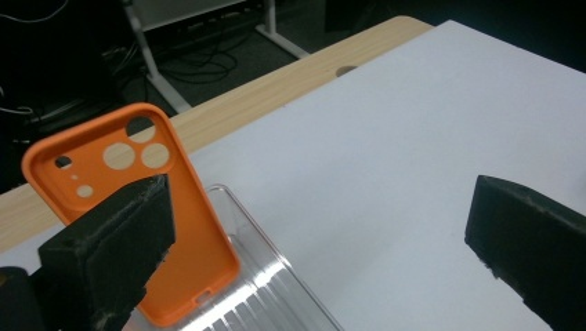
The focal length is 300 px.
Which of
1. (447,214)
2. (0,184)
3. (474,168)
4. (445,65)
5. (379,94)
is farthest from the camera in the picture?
(0,184)

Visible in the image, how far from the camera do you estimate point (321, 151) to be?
34.3cm

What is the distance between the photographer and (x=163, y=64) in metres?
1.664

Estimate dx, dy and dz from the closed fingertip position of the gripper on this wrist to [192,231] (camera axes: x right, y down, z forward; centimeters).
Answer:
(-8.2, 4.0, 10.3)

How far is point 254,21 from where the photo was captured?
1.977 meters

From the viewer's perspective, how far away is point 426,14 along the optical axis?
125.0 cm

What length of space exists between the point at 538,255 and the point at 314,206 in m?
0.233

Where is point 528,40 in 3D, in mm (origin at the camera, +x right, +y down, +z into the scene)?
(660, -351, 834)

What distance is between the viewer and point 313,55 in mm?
513

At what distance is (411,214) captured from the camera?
29.2cm

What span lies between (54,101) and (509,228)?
180.0cm

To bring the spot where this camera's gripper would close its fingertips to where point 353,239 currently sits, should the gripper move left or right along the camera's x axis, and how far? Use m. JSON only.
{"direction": "right", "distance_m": 0.045}

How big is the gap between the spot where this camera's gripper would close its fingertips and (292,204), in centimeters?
18.6

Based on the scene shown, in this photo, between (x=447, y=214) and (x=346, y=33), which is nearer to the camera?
(x=447, y=214)

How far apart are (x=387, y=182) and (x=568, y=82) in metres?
0.350

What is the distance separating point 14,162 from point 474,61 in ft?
4.468

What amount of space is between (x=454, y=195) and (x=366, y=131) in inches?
4.68

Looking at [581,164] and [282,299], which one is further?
[581,164]

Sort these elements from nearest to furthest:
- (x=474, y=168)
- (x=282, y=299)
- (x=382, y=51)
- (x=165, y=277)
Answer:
(x=165, y=277)
(x=282, y=299)
(x=474, y=168)
(x=382, y=51)

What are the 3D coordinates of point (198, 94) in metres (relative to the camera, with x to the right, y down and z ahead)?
(-0.474, -0.357, 1.499)

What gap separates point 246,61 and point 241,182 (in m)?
1.515

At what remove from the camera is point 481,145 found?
0.352 metres

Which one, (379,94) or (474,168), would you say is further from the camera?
(379,94)

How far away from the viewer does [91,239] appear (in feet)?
0.183

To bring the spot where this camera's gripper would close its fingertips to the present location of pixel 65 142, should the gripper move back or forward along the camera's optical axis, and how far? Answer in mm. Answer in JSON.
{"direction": "forward", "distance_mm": 45}

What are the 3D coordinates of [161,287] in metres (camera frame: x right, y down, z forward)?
(-0.096, 0.089, 0.218)

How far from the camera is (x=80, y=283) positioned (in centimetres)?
5.3
